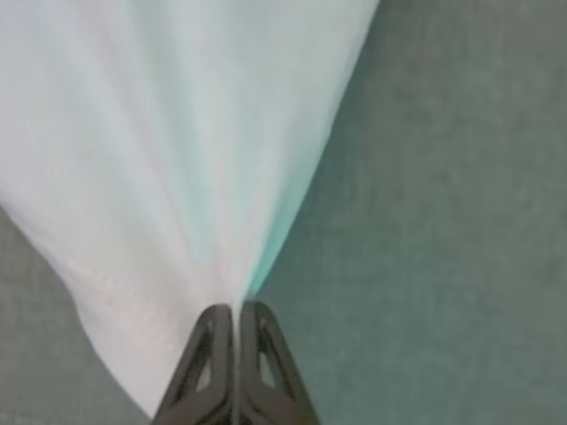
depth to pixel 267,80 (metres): 0.129
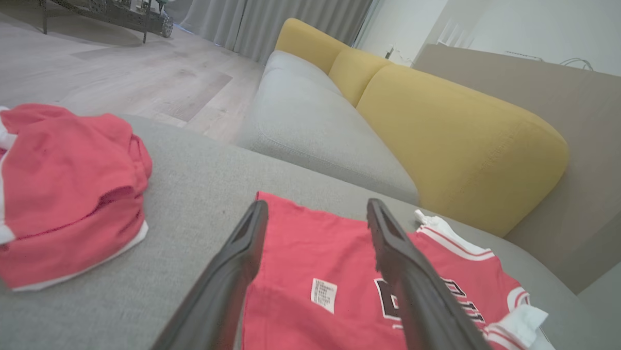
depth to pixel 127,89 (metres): 1.179
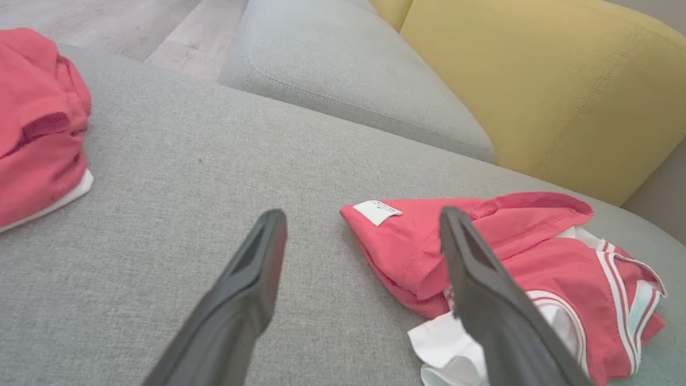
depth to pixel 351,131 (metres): 0.461
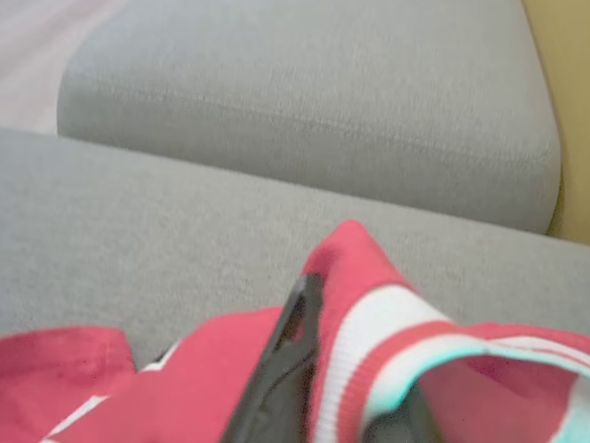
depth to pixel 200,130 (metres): 0.466
